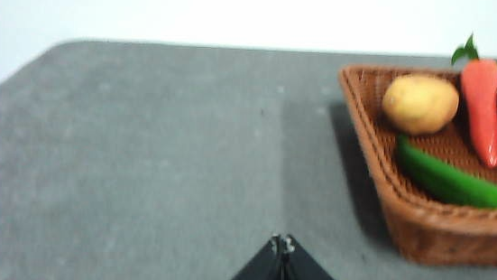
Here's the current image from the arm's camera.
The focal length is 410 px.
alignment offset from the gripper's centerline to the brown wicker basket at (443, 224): Right 97 mm, down 48 mm
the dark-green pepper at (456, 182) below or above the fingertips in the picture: Above
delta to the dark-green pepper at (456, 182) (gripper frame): Right 141 mm, down 57 mm, forward 193 mm
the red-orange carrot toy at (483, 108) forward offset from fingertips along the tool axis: 312 mm
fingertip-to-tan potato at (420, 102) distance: 334 mm
